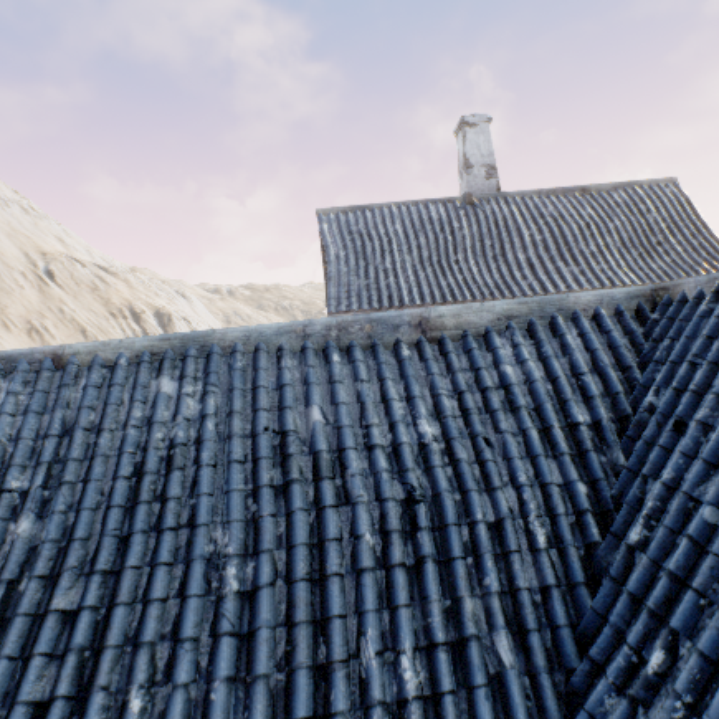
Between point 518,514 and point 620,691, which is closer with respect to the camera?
point 620,691

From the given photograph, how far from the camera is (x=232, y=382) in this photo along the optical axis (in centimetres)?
402

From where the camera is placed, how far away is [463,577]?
3.20 metres

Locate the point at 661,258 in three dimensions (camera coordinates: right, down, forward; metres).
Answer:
(7.47, -2.51, 12.84)

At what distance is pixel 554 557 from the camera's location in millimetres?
3298

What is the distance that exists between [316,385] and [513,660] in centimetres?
211

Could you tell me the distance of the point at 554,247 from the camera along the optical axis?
13.3 meters

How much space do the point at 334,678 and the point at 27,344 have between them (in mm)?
61946

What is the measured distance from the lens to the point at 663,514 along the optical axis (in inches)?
119

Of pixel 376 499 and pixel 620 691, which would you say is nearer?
pixel 620 691

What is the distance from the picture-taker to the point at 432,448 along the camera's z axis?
3.66 metres

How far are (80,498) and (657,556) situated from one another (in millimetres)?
3506

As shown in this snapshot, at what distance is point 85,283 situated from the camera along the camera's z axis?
229 ft

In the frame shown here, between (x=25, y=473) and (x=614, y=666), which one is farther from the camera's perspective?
(x=25, y=473)

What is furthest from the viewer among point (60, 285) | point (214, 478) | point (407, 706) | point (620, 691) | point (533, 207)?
point (60, 285)

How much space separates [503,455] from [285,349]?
182 centimetres

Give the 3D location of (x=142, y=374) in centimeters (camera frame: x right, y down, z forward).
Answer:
(-166, 10, 409)

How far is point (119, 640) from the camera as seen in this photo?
3093 mm

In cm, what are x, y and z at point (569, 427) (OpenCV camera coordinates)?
(149, 47, 377)

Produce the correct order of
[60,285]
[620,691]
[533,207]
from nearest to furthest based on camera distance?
[620,691] → [533,207] → [60,285]

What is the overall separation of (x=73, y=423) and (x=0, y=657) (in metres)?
1.46

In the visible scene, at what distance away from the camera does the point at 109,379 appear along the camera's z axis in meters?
4.12

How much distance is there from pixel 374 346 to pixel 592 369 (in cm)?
169
